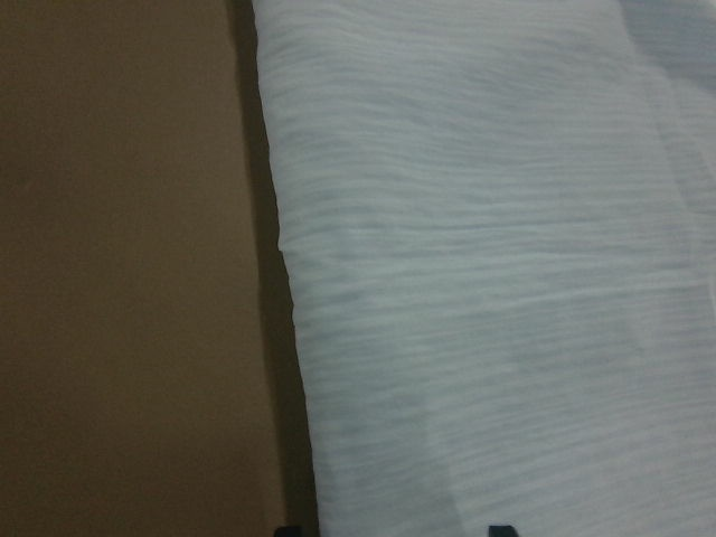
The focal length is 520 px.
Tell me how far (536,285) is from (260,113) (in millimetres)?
122

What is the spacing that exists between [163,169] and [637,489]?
0.670 ft

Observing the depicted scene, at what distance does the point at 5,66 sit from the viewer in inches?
6.69

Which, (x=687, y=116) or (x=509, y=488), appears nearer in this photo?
(x=509, y=488)

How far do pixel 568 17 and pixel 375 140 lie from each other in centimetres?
11.9

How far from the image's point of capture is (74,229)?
163 mm

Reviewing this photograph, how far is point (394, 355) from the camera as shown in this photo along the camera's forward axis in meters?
0.17

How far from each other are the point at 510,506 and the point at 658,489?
2.45 inches

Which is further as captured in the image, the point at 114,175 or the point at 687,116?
the point at 687,116

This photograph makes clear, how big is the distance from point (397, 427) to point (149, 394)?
79 millimetres

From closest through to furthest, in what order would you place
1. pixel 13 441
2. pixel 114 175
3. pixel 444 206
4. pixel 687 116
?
pixel 13 441 < pixel 114 175 < pixel 444 206 < pixel 687 116

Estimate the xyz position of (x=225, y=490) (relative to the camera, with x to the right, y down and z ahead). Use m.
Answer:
(-0.040, 0.066, 0.157)

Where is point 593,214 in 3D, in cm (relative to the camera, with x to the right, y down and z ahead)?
(9.7, -2.4, 21.4)

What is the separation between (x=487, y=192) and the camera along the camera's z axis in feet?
0.67

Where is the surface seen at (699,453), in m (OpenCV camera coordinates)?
(0.133, 0.071, 0.202)

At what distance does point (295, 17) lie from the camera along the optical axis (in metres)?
0.19

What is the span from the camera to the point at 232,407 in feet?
0.53

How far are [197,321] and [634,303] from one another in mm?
169

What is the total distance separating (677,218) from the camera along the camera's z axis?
22.6 centimetres

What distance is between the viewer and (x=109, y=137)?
173 millimetres

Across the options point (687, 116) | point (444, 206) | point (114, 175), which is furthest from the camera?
point (687, 116)

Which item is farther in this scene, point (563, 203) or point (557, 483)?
point (563, 203)

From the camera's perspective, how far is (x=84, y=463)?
0.15 metres
